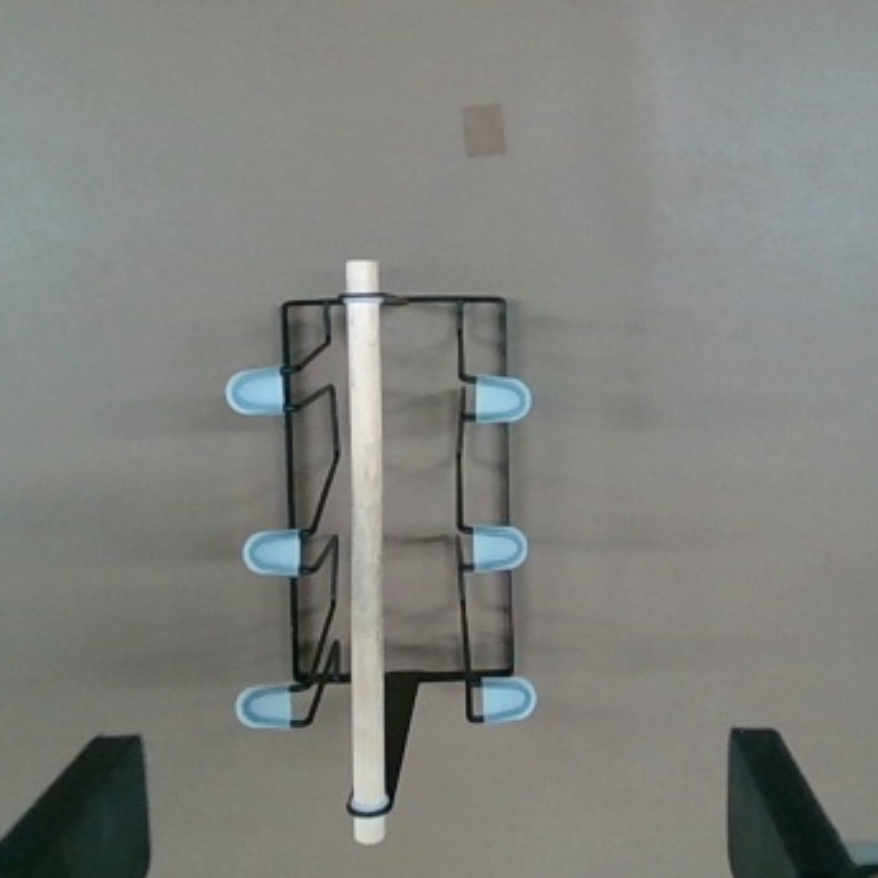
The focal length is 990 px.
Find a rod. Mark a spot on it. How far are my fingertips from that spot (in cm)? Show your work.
Where the fingertips would meet: pixel (442, 750), depth ≈ 16.4 cm
Rod: pixel (362, 283), depth ≈ 40.7 cm
Forward = object depth - fingertip depth = 40.7 - 16.4 = 24.3 cm
Right of the fingertips ≈ -4.8 cm
Down from the fingertips ≈ -10.1 cm
Straight-line distance = √(forward² + right² + down²) = √(24.3² + (-4.8)² + (-10.1)²) = 26.7 cm
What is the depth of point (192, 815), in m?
0.602
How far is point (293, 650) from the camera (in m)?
0.596
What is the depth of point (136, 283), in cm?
58.2
